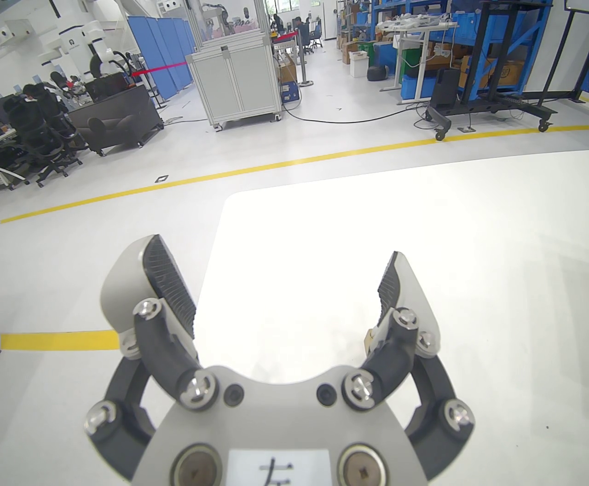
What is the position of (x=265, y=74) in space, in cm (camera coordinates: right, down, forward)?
(-24.2, -197.2, 249.9)

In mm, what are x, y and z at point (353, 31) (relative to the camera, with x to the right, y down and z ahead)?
(1722, -5440, 5321)

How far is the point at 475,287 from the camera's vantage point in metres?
0.257

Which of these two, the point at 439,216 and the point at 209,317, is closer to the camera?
the point at 209,317

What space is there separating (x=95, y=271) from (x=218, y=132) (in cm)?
227.7

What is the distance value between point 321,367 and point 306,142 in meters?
2.312

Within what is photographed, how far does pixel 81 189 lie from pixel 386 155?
3.363m

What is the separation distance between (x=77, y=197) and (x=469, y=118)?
4.233m

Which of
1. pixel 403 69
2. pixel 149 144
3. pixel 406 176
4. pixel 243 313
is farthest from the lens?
pixel 149 144

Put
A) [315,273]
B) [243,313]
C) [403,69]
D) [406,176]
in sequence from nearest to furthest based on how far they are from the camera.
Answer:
[243,313] → [315,273] → [406,176] → [403,69]

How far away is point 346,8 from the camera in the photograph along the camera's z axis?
17.568 feet

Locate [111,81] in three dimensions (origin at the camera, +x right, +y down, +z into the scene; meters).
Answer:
(-2.467, -2.292, 2.891)

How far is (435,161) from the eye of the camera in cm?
163.7

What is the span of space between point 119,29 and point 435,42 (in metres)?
6.890

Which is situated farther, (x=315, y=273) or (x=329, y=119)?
(x=329, y=119)

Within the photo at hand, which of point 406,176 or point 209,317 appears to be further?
point 406,176

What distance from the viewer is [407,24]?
2.052 metres

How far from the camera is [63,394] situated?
2.872 ft

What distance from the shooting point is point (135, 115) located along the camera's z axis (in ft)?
10.193

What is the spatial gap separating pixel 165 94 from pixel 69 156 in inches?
135.80

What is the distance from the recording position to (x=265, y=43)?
2.296 metres

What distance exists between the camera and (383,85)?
3.182m

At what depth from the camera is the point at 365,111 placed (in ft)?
8.439
